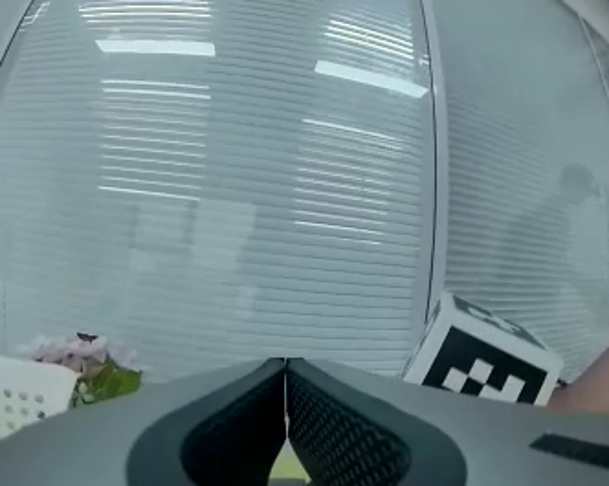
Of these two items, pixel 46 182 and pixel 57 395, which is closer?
pixel 57 395

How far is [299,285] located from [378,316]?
0.17 m

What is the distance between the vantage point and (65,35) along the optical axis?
0.42 meters

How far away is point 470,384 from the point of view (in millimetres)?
120

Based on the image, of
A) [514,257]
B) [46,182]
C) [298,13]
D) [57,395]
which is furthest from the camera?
[514,257]

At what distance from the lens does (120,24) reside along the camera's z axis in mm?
447

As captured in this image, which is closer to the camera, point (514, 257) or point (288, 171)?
point (288, 171)

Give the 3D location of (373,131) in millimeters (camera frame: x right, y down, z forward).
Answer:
(148, -235, 551)

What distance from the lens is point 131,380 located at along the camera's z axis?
32.8cm

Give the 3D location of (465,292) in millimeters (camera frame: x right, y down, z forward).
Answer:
(363, 115, 583)

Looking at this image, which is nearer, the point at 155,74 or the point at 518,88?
the point at 155,74

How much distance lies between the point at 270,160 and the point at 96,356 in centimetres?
43.2

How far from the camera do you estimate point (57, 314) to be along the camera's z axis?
0.43m

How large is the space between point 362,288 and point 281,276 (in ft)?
0.53

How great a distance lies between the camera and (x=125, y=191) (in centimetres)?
46.1

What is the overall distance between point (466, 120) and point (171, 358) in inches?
33.40

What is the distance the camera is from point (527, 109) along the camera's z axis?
65.3 cm

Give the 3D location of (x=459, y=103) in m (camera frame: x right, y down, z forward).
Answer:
(0.391, -0.340, 0.595)

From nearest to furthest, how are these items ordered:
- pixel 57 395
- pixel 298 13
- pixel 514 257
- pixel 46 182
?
pixel 57 395 → pixel 46 182 → pixel 298 13 → pixel 514 257

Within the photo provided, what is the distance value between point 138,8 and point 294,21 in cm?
37.7

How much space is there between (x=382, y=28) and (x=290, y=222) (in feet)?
1.77

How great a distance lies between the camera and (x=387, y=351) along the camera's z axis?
1.811 ft

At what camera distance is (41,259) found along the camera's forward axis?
42.5 centimetres
